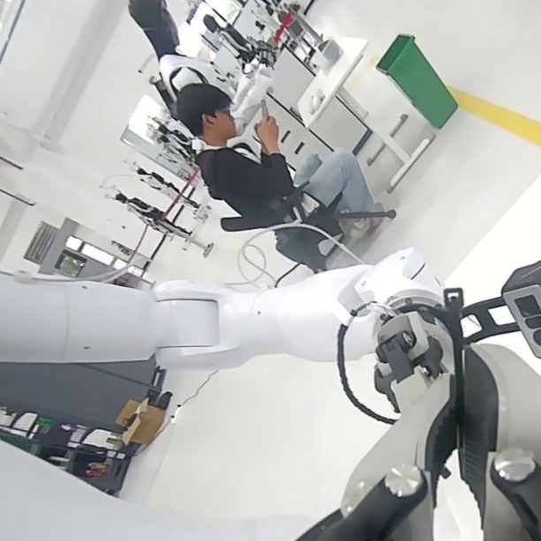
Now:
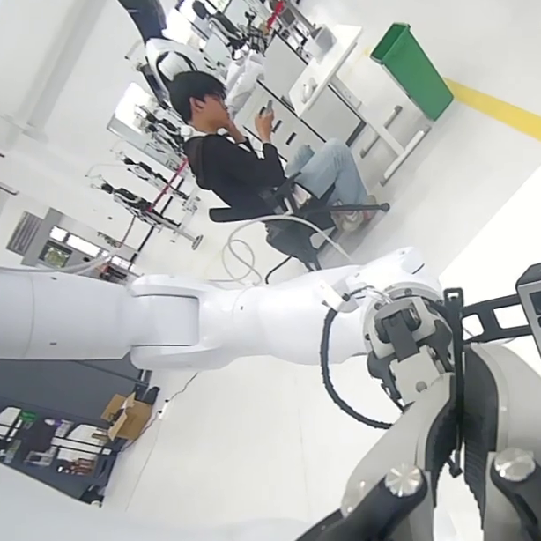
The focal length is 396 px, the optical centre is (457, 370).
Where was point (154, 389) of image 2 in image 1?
[167, 394]
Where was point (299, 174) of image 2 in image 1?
[307, 183]
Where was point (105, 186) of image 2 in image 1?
[119, 196]
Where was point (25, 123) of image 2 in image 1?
[43, 136]
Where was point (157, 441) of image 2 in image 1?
[170, 444]
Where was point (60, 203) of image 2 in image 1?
[75, 213]
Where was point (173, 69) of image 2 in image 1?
[185, 82]
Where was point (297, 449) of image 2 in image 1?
[306, 452]
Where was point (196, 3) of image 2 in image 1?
[207, 16]
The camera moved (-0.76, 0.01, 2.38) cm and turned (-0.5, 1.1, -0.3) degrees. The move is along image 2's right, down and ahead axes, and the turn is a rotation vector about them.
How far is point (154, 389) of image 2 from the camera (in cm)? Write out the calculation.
In image 1: (167, 394)
Lens distortion: small
With the camera's turn undone = (167, 394) rotated by (0.5, -1.1, 0.3) degrees = (155, 389)
Disparity in x = 155 - 154 = 1 px, too small to triangulate
Depth ≈ 398.2 cm
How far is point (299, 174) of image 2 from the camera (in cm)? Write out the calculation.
In image 1: (307, 183)
Lens distortion: small
With the camera's turn undone = (307, 183) rotated by (0.5, -1.1, 0.3) degrees = (299, 177)
Disparity in y = 177 - 174 = 3 px, too small to triangulate
Depth ≈ 206.1 cm
